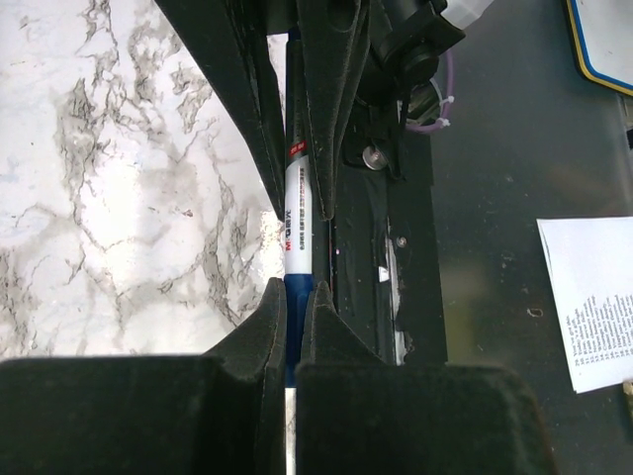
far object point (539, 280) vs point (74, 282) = point (539, 280)
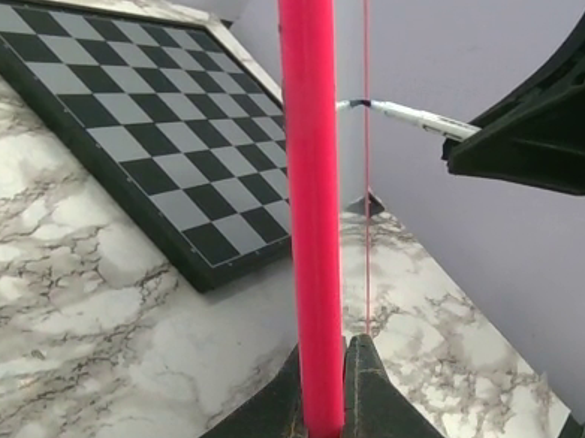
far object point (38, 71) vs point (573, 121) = point (38, 71)
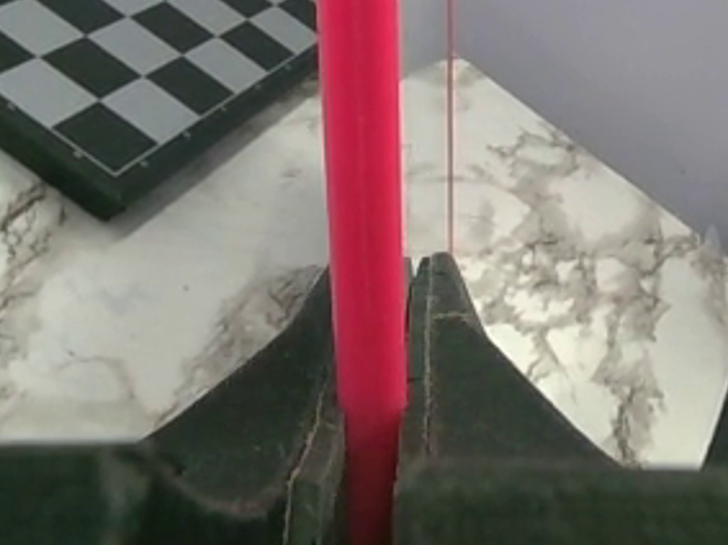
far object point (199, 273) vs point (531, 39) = point (531, 39)
